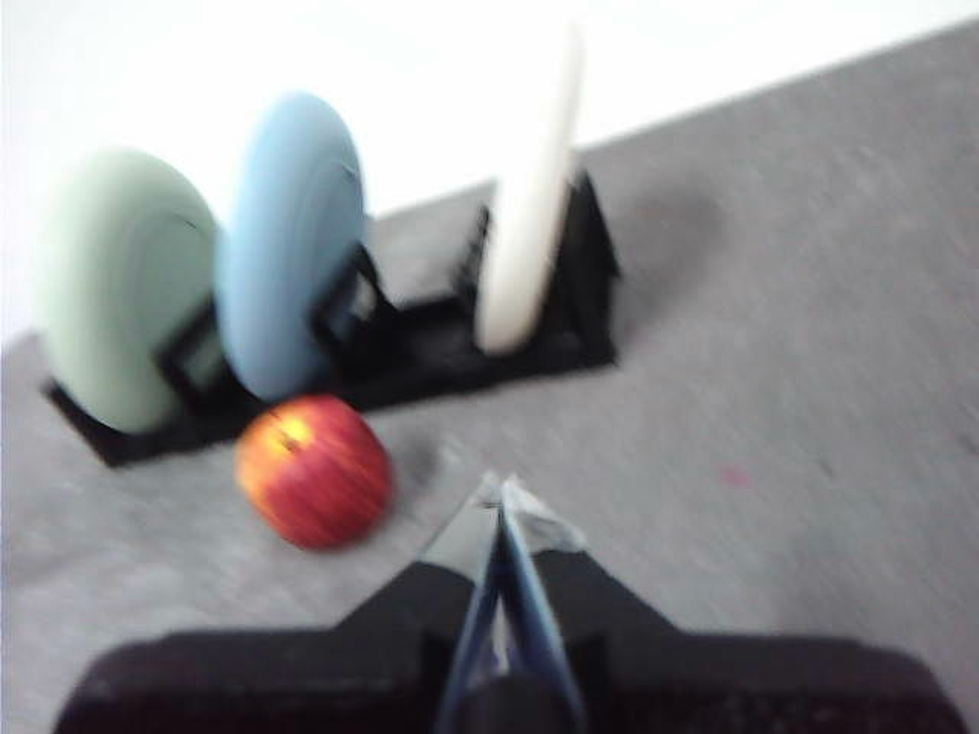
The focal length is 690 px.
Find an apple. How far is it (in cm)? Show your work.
Location: (314, 467)
Edges: (269, 410), (362, 534)
Span in pixels = √((362 − 269)² + (534 − 410)²) = 155 px
True span ≈ 8.0 cm
Depth = focal length × true span ÷ span in pixels = 690 × 8.0 ÷ 155 = 35.6 cm
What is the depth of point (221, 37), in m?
0.735
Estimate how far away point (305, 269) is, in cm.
40.3
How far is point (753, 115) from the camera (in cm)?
64.9
